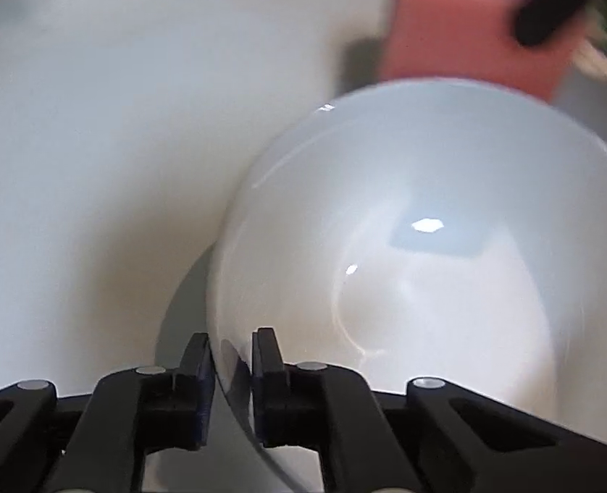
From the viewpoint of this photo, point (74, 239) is 10in away.
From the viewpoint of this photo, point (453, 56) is 7in away.
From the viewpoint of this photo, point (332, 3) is 13in away.
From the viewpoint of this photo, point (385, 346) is 8in away.
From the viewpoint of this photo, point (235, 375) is 6in away.
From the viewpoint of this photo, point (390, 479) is 3in away.
